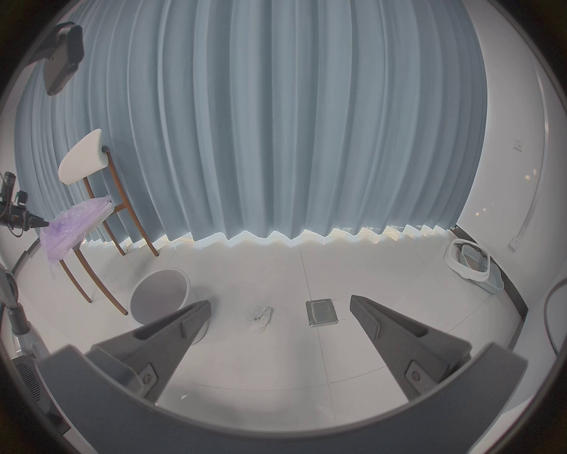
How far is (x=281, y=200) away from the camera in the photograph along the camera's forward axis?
801 millimetres

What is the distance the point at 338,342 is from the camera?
470mm

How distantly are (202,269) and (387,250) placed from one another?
110.7 centimetres

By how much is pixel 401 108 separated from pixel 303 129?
483 mm

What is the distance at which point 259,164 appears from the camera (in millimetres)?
652

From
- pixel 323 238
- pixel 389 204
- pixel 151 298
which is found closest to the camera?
pixel 151 298

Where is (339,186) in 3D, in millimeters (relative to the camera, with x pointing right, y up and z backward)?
(289, 208, -737)

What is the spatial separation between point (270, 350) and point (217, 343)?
199mm

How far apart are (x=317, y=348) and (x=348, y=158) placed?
2.648 ft

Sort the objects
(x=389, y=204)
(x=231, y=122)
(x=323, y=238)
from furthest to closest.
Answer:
(x=323, y=238) → (x=389, y=204) → (x=231, y=122)

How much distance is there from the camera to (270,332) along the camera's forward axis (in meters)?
0.51

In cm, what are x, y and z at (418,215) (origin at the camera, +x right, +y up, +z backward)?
(90.7, 8.0, -81.3)

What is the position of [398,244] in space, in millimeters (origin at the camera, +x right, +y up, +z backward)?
(801, -119, -903)

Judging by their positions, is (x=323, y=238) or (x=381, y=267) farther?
(x=323, y=238)

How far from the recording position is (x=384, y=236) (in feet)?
3.23

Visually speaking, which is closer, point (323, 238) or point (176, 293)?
point (176, 293)

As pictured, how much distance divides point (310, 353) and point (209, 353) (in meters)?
0.36

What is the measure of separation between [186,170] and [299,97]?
0.61 meters

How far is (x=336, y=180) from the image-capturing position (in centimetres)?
70.2

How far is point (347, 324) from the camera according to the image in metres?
0.52

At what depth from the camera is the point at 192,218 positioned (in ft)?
2.65

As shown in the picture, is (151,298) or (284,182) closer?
(151,298)

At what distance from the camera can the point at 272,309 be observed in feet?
1.94
